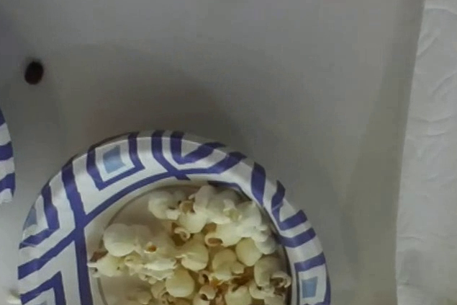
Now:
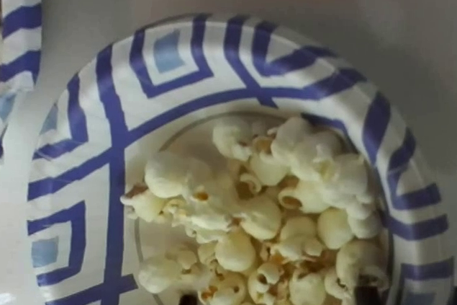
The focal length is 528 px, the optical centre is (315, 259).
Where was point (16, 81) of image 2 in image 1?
[0, 196]
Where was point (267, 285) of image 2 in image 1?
[208, 301]
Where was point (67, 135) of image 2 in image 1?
[45, 227]
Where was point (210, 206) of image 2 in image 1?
[158, 254]
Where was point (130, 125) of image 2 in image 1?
[87, 211]
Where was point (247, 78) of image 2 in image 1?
[168, 166]
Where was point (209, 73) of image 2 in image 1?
[142, 167]
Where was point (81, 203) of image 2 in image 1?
[58, 273]
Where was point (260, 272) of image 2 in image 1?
[202, 293]
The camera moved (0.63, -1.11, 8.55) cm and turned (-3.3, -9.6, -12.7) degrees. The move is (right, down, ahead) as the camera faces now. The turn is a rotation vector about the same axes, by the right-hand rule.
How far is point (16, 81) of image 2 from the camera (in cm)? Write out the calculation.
In image 1: (0, 196)
Lens distortion: small
Without the rotation = (0, 196) rotated by (3.3, 9.6, 12.7) degrees = (129, 117)
Shift in x = 129 - 16 = 113 px
Pixels from centre = 129 - 315 = -186 px
Depth = (focal length · move right - pixels from centre · move ahead) / shift = (528 · 0.63 - (-186) · 8.55) / 113 = (332.64 - (-1590.3)) / 113 = 1922.94 / 113 = 17.0 cm
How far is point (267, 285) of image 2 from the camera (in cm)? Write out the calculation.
In image 1: (208, 301)
Lens distortion: small
Without the rotation = (208, 301) rotated by (3.3, 9.6, 12.7) degrees = (294, 256)
Shift in y = 256 - 285 = -29 px
Pixels from centre = 256 - 259 = -3 px
Depth = (focal length · move down - pixels from centre · move ahead) / shift = (528 · (-1.11) - (-3) · 8.55) / (-29) = (-586.08 - (-25.65)) / (-29) = -560.43 / (-29) = 19.3 cm
